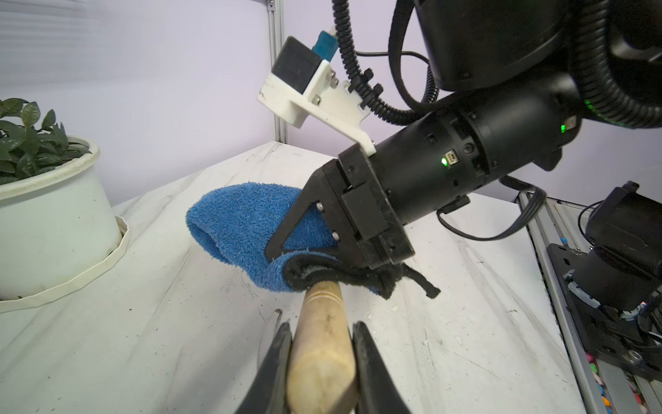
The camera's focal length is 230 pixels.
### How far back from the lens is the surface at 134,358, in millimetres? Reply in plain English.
The camera sees the surface at 134,358 at a depth of 234 millimetres.

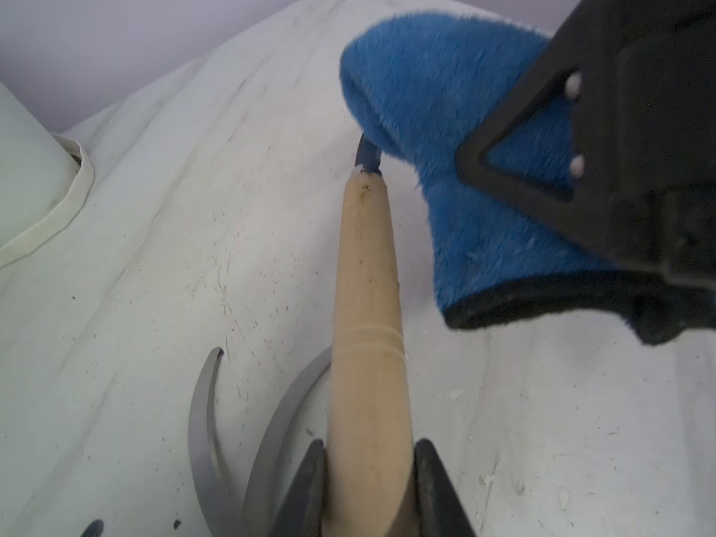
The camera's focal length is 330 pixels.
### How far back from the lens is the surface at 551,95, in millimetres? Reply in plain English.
The camera sees the surface at 551,95 at a depth of 108 millimetres.

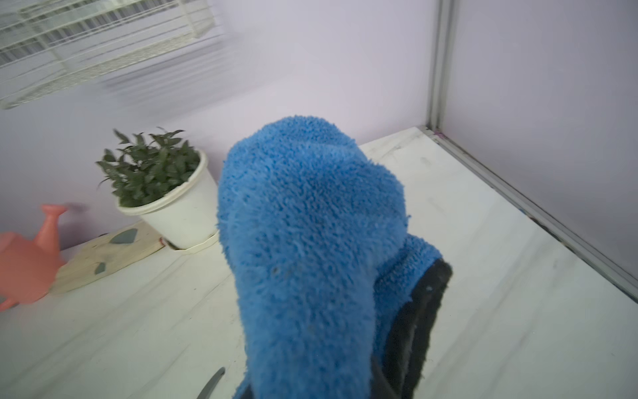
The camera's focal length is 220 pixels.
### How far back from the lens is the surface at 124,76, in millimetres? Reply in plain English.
The camera sees the surface at 124,76 at a depth of 423 millimetres.

